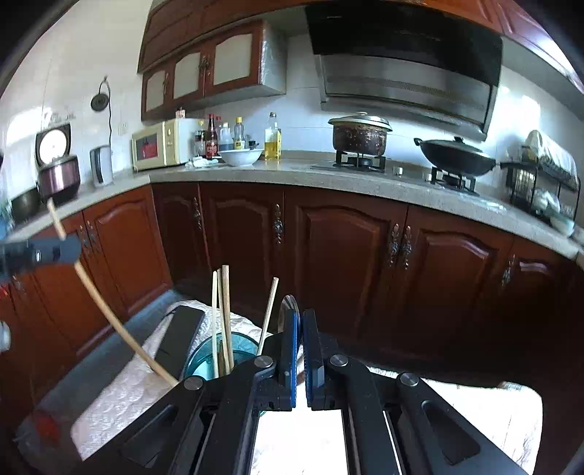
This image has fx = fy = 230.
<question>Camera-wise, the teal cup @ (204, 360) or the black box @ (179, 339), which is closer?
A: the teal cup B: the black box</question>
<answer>A</answer>
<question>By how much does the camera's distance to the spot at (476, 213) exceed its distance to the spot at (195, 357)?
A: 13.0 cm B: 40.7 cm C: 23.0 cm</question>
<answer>C</answer>
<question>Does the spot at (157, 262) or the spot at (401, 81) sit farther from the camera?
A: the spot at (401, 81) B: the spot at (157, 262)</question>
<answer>B</answer>
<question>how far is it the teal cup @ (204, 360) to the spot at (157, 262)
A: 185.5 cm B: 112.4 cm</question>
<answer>B</answer>
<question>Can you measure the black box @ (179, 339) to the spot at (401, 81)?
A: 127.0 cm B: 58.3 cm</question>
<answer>A</answer>
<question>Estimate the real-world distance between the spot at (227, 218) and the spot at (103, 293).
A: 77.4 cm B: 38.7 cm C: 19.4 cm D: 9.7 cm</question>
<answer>A</answer>
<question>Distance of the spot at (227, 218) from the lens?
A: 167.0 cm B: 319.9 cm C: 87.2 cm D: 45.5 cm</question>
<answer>C</answer>
